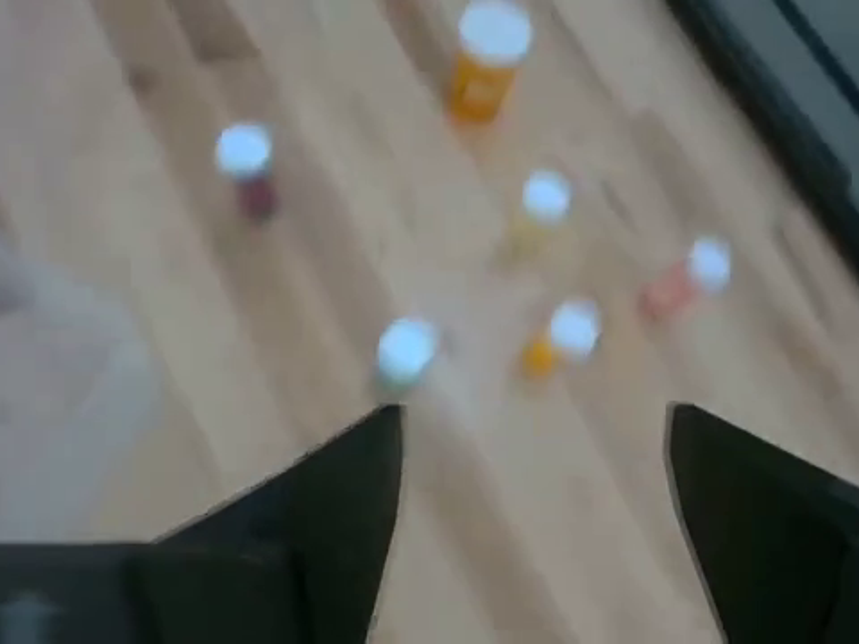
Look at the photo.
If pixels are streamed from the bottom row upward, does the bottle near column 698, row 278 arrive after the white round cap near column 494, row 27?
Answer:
No.
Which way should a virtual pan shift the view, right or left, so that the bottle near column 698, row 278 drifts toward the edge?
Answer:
Left.
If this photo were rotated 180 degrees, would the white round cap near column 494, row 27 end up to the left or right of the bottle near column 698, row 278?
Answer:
Right.
